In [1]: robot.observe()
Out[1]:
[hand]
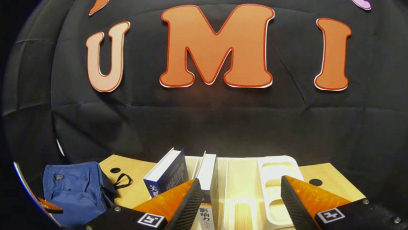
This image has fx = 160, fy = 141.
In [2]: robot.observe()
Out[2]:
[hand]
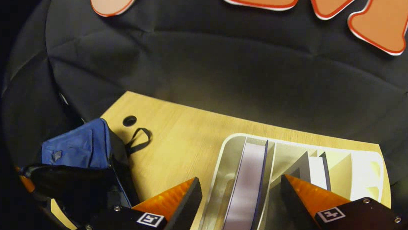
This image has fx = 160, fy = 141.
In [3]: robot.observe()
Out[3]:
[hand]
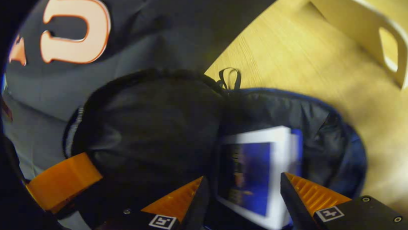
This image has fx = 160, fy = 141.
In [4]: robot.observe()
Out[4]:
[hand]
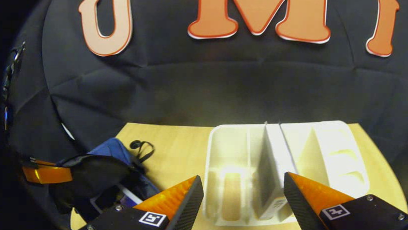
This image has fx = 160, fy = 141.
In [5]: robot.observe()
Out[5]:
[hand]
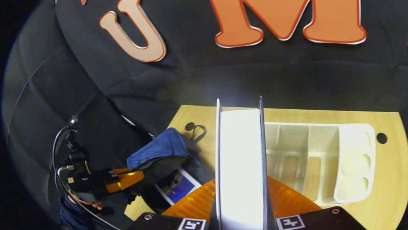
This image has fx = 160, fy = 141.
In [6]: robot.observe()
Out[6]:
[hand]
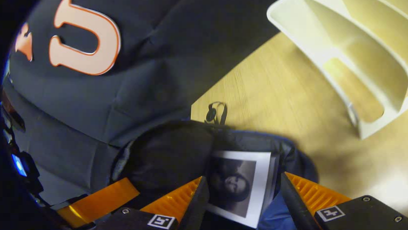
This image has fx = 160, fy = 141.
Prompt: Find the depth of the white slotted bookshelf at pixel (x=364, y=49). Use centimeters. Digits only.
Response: 14.2

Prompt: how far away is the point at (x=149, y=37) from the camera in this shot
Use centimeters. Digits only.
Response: 36.1

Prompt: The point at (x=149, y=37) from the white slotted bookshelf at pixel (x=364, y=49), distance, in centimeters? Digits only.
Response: 48.4

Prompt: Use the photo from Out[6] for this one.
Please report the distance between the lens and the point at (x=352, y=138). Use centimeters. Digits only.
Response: 18.3

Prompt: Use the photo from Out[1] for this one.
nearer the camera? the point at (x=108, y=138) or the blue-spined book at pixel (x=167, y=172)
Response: blue-spined book at pixel (x=167, y=172)

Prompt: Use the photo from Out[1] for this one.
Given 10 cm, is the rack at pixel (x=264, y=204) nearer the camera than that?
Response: no

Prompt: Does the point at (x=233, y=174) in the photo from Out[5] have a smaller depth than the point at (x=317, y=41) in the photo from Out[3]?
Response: yes

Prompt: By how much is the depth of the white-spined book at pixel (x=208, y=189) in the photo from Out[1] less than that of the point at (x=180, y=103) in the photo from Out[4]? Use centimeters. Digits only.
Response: 32.2

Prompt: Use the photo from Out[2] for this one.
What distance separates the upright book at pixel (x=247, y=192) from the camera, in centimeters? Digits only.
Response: 16.4

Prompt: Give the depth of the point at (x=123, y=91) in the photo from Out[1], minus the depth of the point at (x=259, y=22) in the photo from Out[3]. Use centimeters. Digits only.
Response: 17.0

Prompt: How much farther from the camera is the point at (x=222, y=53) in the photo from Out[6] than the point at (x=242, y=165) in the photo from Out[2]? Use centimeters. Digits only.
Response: 27.2

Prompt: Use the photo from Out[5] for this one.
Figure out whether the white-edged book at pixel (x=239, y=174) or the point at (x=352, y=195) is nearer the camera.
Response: white-edged book at pixel (x=239, y=174)

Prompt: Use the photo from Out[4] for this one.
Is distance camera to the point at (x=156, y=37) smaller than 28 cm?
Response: no

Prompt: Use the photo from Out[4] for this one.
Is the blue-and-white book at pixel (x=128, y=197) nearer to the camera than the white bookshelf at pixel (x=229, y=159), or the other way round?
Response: blue-and-white book

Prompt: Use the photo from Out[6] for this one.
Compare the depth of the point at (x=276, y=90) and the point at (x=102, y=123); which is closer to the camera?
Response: point at (x=276, y=90)

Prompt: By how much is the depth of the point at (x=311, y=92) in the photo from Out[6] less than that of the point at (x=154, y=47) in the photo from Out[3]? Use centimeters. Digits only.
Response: 14.5

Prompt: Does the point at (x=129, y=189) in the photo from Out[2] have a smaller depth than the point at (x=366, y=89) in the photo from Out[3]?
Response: no

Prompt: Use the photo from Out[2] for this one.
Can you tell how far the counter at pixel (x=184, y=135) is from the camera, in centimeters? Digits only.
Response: 47.6

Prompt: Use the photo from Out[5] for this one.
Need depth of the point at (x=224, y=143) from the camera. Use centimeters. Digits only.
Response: 12.6

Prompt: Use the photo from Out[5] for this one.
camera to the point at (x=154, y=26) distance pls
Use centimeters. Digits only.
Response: 37.1

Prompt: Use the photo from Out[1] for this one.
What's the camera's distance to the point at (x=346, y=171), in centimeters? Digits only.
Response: 50.9

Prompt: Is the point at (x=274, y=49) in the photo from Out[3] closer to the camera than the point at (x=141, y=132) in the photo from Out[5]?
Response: yes

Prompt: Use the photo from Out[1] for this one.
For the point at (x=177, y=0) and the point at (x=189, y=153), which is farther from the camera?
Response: point at (x=189, y=153)

